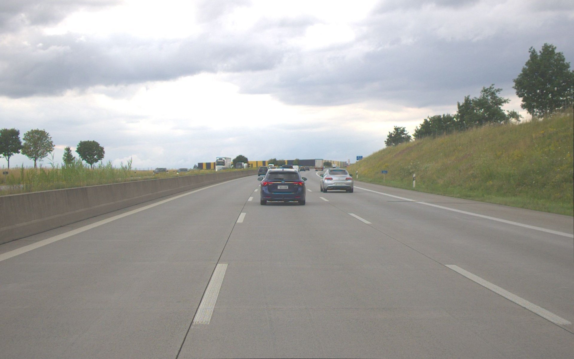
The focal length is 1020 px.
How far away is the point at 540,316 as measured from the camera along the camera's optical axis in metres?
10.4

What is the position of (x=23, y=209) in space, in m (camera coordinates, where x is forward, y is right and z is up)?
(21.36, -5.45, -0.70)

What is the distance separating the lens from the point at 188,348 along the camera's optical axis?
8.50m

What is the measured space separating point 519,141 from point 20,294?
2741 inches

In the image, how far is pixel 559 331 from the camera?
375 inches

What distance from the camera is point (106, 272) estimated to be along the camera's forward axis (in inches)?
570

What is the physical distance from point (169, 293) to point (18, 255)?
577 cm

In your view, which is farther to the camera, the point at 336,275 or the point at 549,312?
the point at 336,275

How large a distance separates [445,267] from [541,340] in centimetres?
637

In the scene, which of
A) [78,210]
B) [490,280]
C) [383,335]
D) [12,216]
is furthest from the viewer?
[78,210]

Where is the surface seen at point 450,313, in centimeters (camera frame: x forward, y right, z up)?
(1053, 170, -141)

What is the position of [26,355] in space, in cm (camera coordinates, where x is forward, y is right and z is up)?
(819, -207, -142)

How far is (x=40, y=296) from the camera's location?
1175 cm

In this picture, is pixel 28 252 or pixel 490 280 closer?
pixel 490 280

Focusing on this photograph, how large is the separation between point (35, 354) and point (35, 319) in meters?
1.92

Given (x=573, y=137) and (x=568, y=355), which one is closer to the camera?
(x=568, y=355)

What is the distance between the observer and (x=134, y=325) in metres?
9.80

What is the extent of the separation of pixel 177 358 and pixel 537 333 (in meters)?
3.39

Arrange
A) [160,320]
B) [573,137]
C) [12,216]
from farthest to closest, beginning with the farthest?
[573,137] → [12,216] → [160,320]

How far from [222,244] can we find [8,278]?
6240mm

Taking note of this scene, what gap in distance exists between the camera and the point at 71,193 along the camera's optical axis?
26.6 meters

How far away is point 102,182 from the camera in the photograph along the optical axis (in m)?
33.1

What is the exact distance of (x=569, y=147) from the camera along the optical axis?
2371 inches
